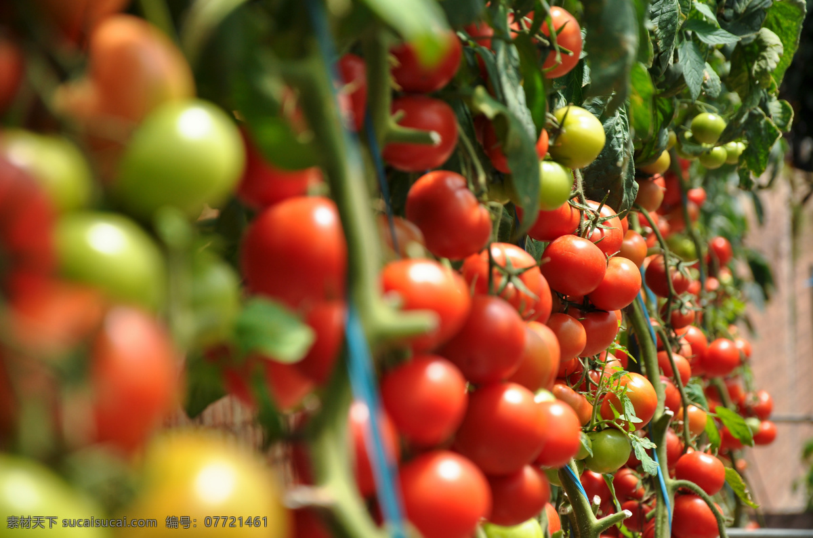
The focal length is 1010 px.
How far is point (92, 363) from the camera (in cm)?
46.3
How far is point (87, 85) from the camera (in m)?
0.509
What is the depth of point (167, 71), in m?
0.509
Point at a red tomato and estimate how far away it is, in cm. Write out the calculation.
Pixel: (133, 378)
Endpoints: (127, 449), (135, 309)
Apparent size = √((135 − 127)² + (449 − 309)²) = 140 px
Physical size ≈ 6.5 cm
Depth = focal length × physical size / apparent size = 1010 × 6.5 / 140 = 46.9 cm
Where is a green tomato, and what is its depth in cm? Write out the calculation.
Pixel: (180, 160)
Endpoints: (118, 199), (234, 126)
Apparent size = √((234 − 118)² + (199 − 126)²) = 137 px
Physical size ≈ 6.8 cm
Depth = focal length × physical size / apparent size = 1010 × 6.8 / 137 = 50.1 cm
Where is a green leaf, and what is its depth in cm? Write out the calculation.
Pixel: (272, 331)
Endpoints: (237, 318), (309, 347)
Apparent size = √((309 − 237)² + (347 − 318)²) = 78 px
Physical size ≈ 4.1 cm
Depth = focal length × physical size / apparent size = 1010 × 4.1 / 78 = 53.1 cm
